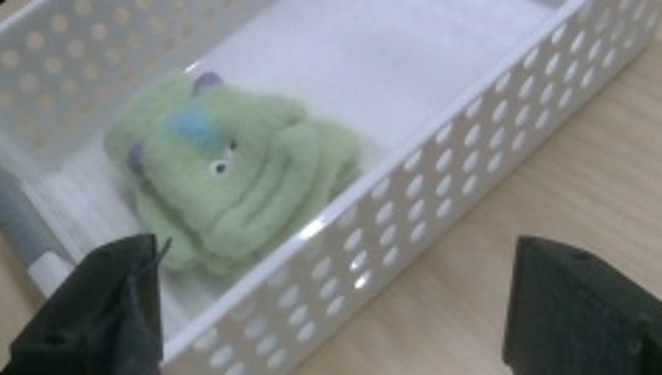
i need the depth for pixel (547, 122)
It's roughly 26.8 centimetres from the lens.
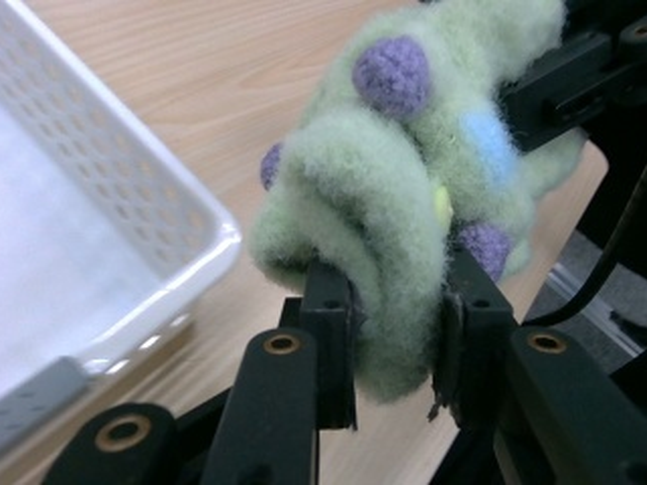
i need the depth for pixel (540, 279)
It's roughly 30.7 centimetres from the lens.
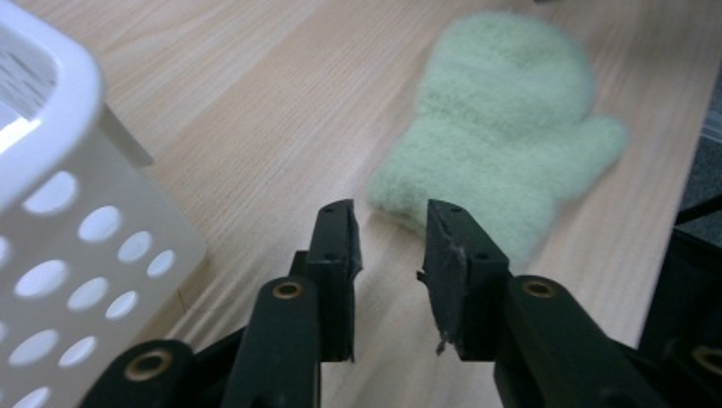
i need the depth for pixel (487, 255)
It's roughly 7.4 centimetres from the lens.
